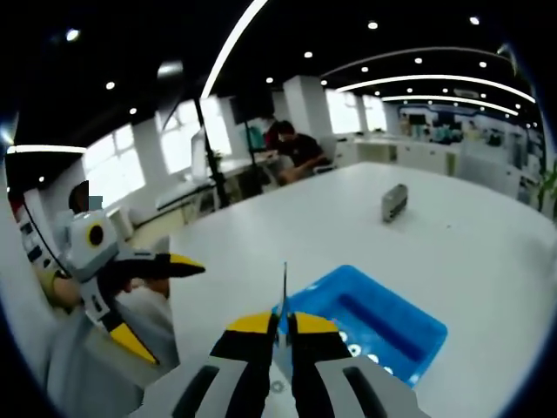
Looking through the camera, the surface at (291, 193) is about 0.73 m away.
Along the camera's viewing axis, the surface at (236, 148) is 3.93 m out.
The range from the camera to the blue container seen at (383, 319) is 0.18 m.
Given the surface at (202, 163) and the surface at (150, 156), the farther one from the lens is the surface at (150, 156).
